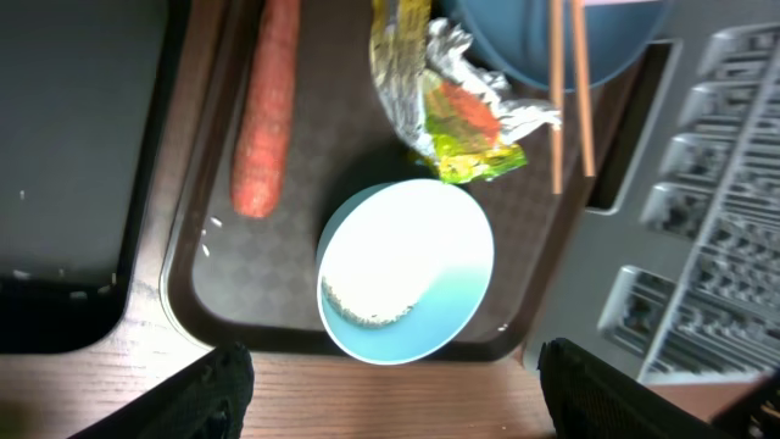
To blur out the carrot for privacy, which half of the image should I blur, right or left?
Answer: left
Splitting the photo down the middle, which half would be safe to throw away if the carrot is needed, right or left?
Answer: right
